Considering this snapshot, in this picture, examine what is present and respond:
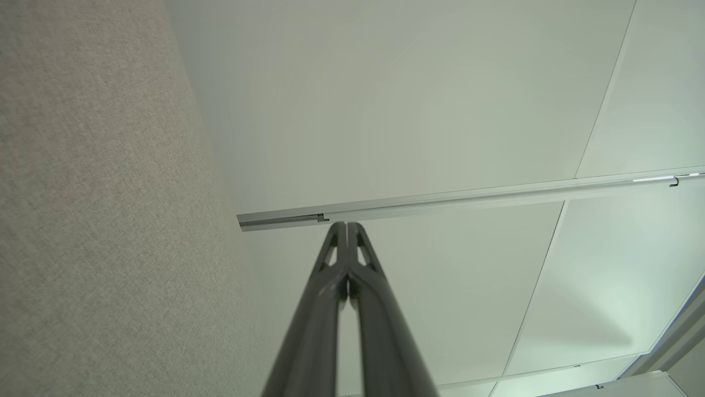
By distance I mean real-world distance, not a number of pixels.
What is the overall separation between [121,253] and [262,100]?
506 mm

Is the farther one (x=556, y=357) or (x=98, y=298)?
(x=556, y=357)

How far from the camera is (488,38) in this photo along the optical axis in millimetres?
570

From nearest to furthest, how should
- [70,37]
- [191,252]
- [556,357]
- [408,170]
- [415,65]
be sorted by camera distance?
[70,37], [191,252], [415,65], [408,170], [556,357]

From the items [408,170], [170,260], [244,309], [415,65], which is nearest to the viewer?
[170,260]

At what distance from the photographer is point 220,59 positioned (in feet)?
1.813

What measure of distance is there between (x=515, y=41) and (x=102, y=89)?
72.2 centimetres

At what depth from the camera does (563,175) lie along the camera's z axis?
0.742 m

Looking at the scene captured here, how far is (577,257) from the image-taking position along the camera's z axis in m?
0.896

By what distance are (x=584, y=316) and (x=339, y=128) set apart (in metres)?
1.216

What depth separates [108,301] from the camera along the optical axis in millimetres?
170

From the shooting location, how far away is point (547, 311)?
1.017 m

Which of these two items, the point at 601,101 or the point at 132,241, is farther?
the point at 601,101

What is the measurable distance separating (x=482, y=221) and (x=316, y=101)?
57.5cm

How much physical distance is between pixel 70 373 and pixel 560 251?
1124mm

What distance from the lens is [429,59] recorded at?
0.589 metres

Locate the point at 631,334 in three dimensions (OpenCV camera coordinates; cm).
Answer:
(123.8, 54.1, 112.3)

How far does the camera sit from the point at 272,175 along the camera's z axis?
2.293 feet

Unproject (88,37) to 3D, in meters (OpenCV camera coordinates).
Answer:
(-0.184, -0.123, 0.175)

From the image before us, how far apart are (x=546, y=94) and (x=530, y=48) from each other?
0.119 m

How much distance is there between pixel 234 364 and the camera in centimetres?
33.3

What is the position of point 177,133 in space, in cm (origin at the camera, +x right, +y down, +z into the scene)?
(-18.3, -8.2, 27.8)

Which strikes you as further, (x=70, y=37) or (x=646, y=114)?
(x=646, y=114)
